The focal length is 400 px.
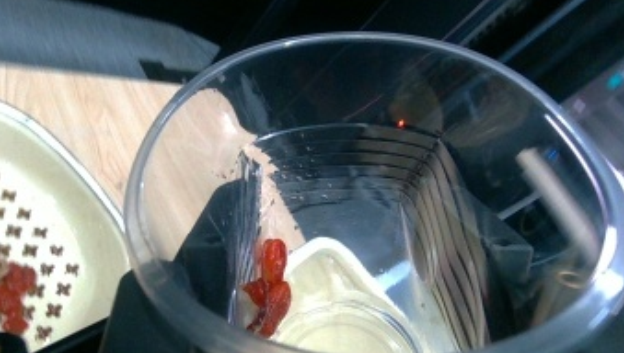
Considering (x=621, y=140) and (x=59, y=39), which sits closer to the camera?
(x=59, y=39)

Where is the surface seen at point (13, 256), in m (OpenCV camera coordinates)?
(-0.141, 0.038, 0.182)

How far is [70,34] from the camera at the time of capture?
121.8cm

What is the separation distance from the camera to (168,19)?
1361 mm

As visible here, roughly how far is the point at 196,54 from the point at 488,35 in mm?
1031

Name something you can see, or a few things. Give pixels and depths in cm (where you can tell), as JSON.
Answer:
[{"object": "perforated strainer insert", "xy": [19, 212], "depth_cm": 19.7}, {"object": "clear plastic cup", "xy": [369, 201]}]

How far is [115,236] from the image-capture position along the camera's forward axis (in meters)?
0.197

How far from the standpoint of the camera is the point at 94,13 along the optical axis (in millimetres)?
1328

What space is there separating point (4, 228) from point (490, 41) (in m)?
1.506

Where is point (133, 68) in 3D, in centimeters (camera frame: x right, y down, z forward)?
(-58.7, -35.3, 130.4)

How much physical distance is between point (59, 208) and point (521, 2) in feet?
4.940

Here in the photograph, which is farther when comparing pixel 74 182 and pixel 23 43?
pixel 23 43

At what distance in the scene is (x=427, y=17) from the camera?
1294 mm

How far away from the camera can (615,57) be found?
1365 mm

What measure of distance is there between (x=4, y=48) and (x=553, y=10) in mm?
1610

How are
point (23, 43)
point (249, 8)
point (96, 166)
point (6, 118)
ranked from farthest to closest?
point (249, 8) > point (23, 43) > point (96, 166) > point (6, 118)

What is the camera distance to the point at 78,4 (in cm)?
130.9

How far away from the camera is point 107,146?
1.260ft
